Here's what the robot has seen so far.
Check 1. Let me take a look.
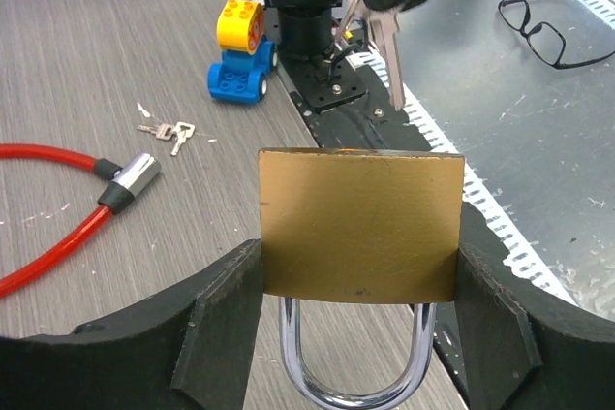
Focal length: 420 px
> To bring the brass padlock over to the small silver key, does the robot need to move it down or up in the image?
Up
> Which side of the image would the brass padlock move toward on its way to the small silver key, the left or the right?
Left
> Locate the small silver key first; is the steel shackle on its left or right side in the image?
Right
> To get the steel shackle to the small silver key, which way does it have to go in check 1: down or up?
Up
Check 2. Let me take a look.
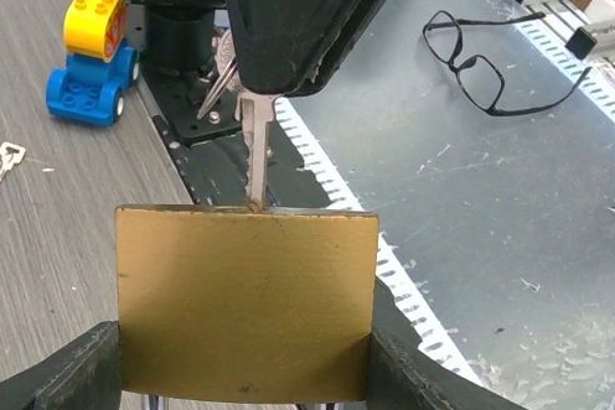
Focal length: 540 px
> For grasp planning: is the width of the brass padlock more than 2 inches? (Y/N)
Y
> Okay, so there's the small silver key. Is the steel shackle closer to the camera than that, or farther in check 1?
Closer
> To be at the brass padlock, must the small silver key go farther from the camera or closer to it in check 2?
Closer
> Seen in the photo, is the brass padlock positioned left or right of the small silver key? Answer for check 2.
Right
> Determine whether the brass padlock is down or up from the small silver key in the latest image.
Down
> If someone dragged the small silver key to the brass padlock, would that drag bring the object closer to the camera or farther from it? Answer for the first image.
Closer
